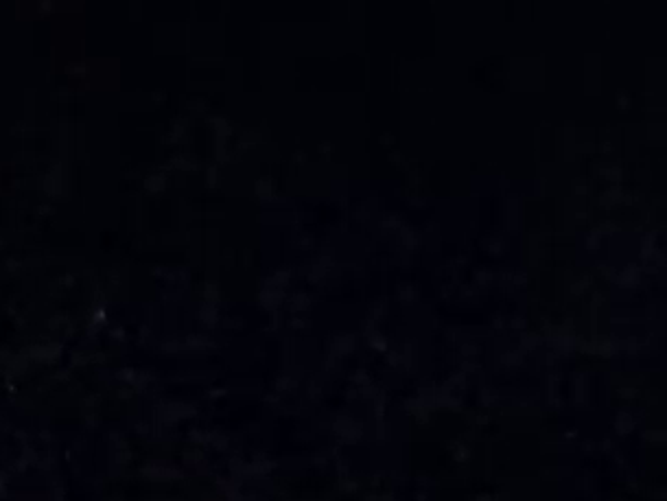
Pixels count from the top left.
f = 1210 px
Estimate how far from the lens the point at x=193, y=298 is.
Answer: approx. 219 mm
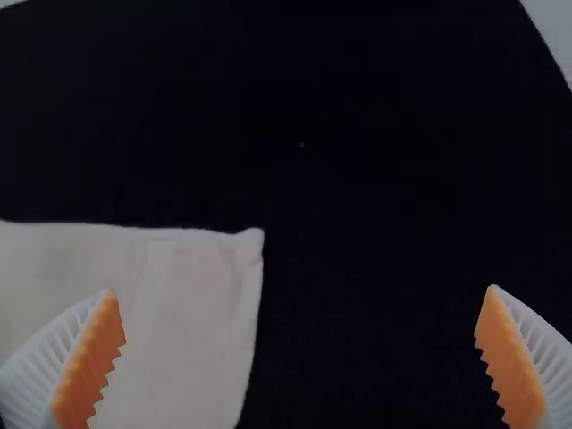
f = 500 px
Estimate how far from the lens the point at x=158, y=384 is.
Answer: approx. 250 mm
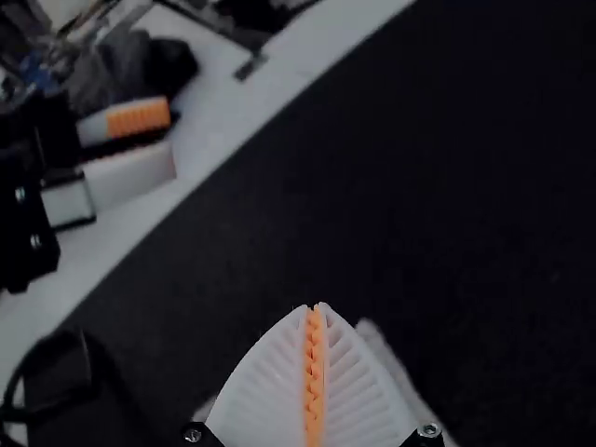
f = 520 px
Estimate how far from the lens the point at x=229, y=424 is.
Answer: approx. 105 mm
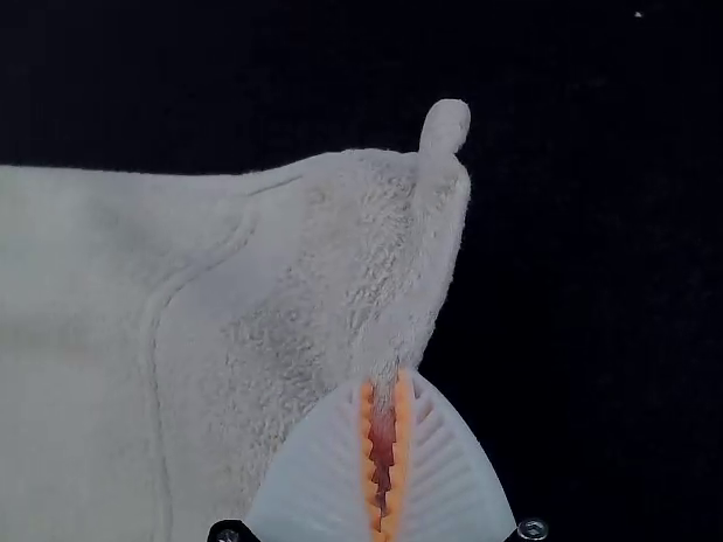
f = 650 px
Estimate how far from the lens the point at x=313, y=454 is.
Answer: approx. 102 mm
